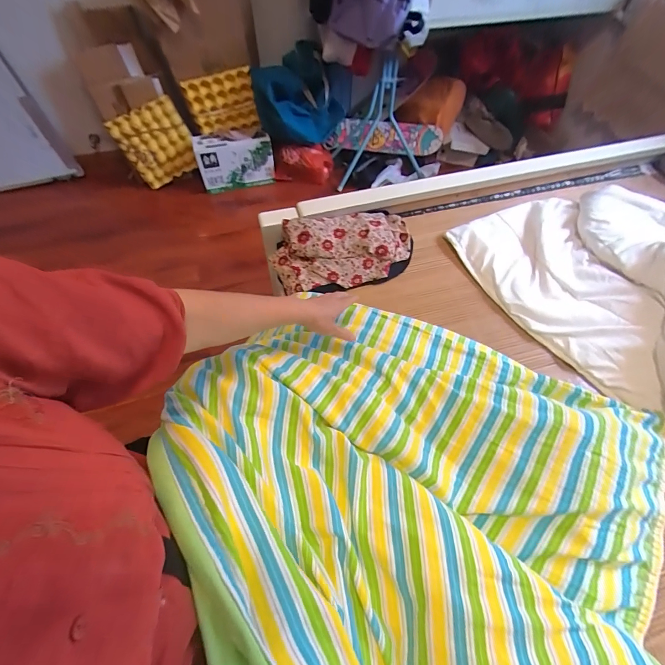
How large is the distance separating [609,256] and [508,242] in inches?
9.01

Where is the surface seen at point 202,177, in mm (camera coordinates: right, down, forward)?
(-595, -707, 1518)

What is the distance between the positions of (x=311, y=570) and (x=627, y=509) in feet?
1.620

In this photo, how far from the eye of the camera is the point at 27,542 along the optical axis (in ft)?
0.677

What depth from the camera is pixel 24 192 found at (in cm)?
159.3

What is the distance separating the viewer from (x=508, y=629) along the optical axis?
41.1 centimetres

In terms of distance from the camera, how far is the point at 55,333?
247 mm

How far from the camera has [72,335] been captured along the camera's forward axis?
0.260 meters

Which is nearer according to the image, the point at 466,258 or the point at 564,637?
the point at 564,637

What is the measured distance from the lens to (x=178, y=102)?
142.7cm

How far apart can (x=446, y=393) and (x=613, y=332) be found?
42.9cm

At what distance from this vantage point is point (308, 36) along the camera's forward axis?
1.436 m

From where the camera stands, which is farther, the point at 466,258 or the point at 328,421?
the point at 466,258

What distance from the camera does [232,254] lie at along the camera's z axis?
1.505m

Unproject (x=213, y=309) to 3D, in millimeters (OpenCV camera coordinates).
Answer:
(-158, -30, 439)

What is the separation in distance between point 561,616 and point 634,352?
529 millimetres

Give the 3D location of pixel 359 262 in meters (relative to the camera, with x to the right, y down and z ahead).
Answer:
(0.063, -0.164, 0.777)

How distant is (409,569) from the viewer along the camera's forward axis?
0.448 meters

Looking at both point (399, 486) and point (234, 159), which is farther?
point (234, 159)

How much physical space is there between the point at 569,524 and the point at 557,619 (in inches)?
5.37

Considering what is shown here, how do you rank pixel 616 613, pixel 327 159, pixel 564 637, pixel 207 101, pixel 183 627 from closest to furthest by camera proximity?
pixel 183 627, pixel 564 637, pixel 616 613, pixel 207 101, pixel 327 159

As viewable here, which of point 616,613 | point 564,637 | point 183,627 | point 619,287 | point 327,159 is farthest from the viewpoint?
point 327,159

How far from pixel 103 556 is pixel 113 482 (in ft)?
0.170
